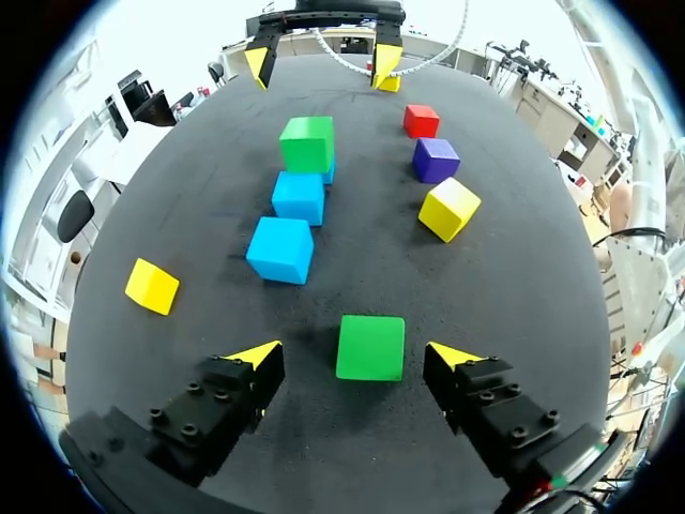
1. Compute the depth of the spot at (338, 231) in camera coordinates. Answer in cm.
That's 16.2 cm.
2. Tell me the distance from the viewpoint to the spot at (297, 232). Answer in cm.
Roughly 12.7 cm from the viewpoint.
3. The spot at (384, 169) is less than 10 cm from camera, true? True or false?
false
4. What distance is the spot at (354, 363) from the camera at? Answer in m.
Estimated at 0.097 m.
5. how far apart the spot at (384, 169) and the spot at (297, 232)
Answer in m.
0.113 m or so.
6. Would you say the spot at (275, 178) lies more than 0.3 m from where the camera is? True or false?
false
